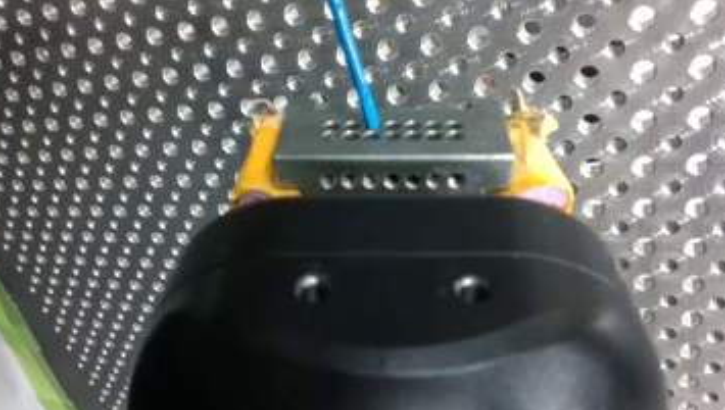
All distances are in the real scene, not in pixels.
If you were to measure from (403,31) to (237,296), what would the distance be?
0.201 metres

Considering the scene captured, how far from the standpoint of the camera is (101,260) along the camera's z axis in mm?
428

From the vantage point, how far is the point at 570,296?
0.079 m

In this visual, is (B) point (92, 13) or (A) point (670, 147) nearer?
(A) point (670, 147)

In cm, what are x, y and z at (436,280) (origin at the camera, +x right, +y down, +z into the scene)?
(1.0, 1.0, 8.0)

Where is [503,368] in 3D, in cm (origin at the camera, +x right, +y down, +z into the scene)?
(1.6, 1.9, 7.0)

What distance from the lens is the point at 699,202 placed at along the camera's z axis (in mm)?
252

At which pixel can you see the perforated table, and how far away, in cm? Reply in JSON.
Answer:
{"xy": [92, 119], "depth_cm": 35.3}

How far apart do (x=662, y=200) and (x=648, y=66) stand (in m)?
0.059

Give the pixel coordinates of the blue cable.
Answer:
(348, 43)

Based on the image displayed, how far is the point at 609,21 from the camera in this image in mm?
228

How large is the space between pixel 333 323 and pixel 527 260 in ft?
0.094

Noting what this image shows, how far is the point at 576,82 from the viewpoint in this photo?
24.4 centimetres

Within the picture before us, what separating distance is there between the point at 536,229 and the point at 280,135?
59mm

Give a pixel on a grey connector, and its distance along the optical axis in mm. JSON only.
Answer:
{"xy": [391, 158], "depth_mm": 118}

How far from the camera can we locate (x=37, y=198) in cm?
41.8

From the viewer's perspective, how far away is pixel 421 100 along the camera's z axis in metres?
0.273

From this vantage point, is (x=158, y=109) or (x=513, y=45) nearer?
(x=513, y=45)

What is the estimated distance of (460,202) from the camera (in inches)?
3.77
